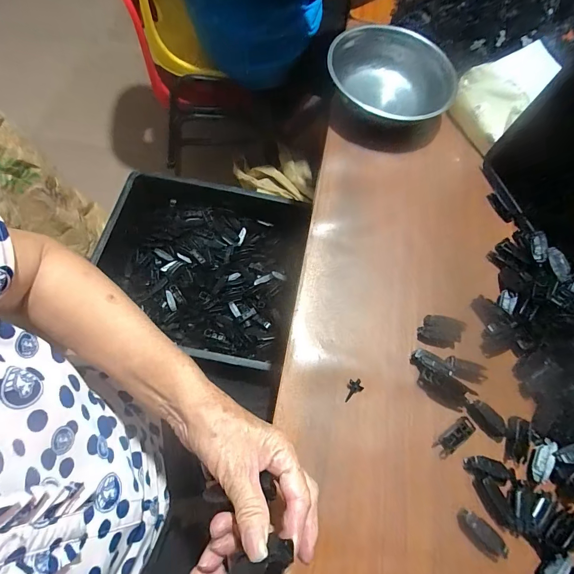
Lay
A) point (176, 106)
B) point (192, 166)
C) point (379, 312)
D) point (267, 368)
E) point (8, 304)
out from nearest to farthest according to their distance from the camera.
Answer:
point (8, 304) → point (379, 312) → point (267, 368) → point (176, 106) → point (192, 166)

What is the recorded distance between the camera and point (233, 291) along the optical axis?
81.8 centimetres

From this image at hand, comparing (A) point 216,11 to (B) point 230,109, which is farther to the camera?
(B) point 230,109

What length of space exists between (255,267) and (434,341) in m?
0.515

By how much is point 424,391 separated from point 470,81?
509 mm

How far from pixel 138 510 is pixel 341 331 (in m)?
0.281

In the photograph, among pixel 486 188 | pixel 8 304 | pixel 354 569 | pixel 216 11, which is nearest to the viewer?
pixel 8 304

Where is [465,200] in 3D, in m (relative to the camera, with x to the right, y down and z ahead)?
(0.277, -0.134, 0.518)

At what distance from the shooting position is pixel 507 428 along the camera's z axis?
1.247 ft

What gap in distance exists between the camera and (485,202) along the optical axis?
1.700ft

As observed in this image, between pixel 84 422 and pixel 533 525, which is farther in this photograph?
pixel 533 525

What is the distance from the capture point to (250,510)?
0.225m

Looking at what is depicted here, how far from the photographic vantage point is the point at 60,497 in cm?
24.1

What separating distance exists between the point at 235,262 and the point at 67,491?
63.4 cm

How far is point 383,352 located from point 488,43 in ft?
2.036

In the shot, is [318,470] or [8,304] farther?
[318,470]

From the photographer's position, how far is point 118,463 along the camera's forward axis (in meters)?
0.317

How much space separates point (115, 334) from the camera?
283 mm

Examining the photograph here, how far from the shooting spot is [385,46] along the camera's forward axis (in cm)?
57.8

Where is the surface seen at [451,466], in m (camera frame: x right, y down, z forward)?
(0.182, 0.199, 0.371)

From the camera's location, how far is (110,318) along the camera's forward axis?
0.291 m

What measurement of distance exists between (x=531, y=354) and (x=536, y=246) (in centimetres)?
15.0

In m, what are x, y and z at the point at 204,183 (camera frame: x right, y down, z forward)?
(-0.206, -0.258, 0.832)
